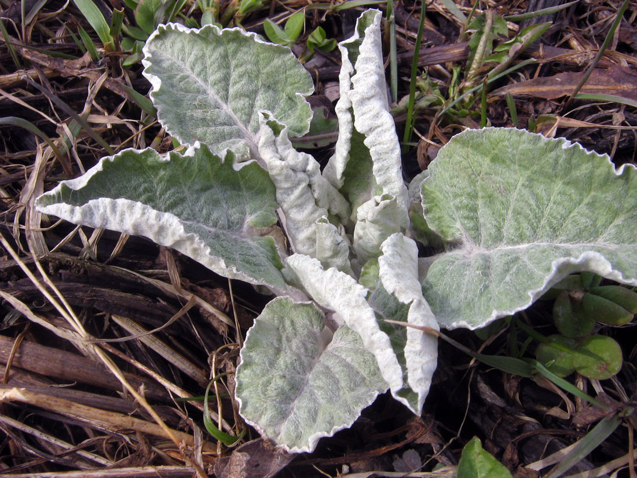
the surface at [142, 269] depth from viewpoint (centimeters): 34.2
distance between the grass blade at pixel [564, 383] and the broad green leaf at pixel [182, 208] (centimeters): 17.9
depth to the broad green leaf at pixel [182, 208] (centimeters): 29.7
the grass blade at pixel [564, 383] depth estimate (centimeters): 28.9
